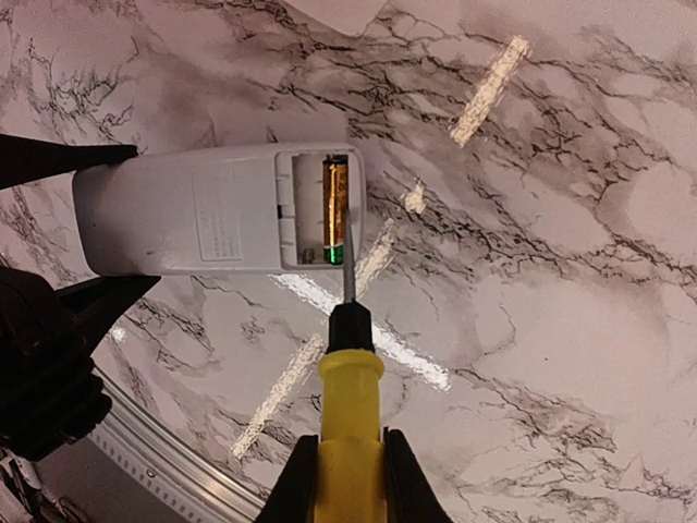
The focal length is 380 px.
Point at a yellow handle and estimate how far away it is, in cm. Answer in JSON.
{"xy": [350, 471], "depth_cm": 7.5}
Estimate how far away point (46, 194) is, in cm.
24.4
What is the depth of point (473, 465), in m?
0.207
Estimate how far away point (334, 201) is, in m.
0.144
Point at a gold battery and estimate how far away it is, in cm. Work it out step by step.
Pixel: (334, 180)
Edge pixels: (335, 155), (335, 264)
Apparent size = 264 - 155 = 109 px
Actual size ≈ 4.4 cm
Distance from the camera = focal length × actual size / apparent size = 380 × 4.4 / 109 = 15.3 cm
